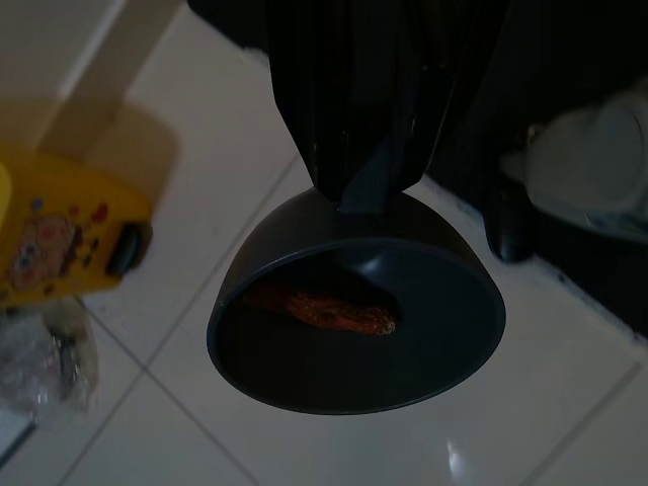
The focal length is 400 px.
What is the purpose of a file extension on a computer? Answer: A file extension indicates the type of a file and helps the operating system choose a program to open it.
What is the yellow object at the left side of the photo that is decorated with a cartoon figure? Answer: It appears to be a yellow plastic container with a cartoon figure printed on it.
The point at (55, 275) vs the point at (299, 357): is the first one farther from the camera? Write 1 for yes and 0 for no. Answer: 1
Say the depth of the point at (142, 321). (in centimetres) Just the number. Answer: 72.0
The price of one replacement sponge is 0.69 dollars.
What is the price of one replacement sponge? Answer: One replacement sponge costs 0.69 dollars.
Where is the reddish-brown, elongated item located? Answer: Inside the dark bowl.
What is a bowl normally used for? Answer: Holding or serving food.
